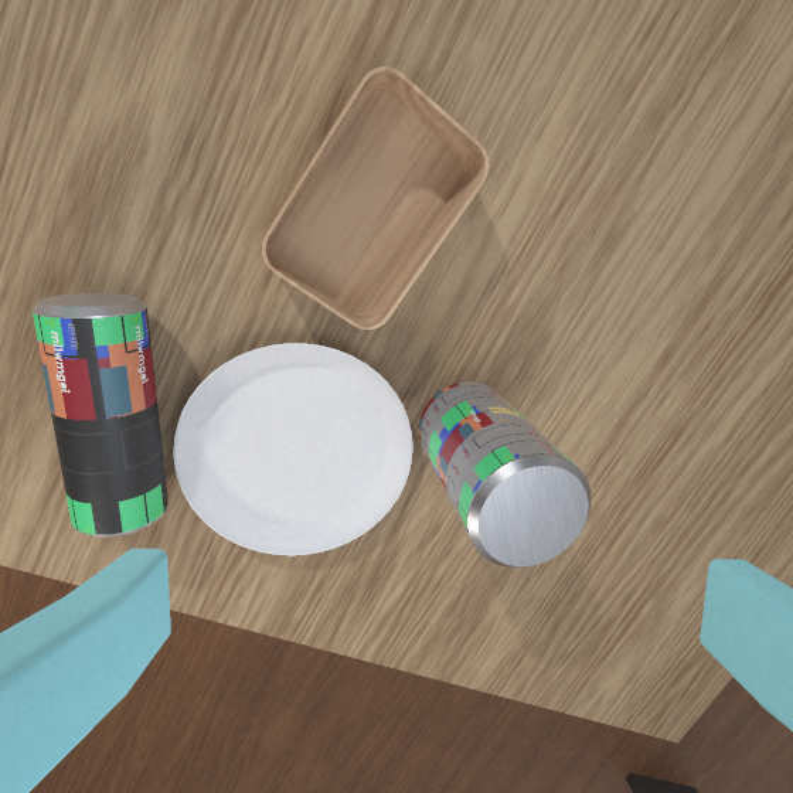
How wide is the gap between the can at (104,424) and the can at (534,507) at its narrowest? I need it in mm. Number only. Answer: 163
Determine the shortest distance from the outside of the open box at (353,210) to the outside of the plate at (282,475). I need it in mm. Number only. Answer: 21
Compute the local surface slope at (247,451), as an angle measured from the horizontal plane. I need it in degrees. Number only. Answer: 0
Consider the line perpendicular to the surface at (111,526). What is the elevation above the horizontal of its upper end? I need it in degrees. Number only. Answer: 83
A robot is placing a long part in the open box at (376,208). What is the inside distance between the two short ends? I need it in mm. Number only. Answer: 113
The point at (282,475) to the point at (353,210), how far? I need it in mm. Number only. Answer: 179
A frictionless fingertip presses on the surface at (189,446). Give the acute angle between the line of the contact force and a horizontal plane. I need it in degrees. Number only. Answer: 54
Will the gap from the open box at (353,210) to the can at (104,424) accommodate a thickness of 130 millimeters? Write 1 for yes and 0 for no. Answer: 0
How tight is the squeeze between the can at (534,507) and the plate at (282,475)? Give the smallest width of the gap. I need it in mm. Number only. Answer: 7
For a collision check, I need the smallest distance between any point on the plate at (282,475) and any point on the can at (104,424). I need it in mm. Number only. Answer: 6
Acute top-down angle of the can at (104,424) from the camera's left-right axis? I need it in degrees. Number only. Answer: 87
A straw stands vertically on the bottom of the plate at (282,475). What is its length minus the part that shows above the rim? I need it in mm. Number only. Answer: 12
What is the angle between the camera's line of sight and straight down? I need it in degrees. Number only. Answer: 22
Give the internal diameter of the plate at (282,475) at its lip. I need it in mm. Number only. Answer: 151
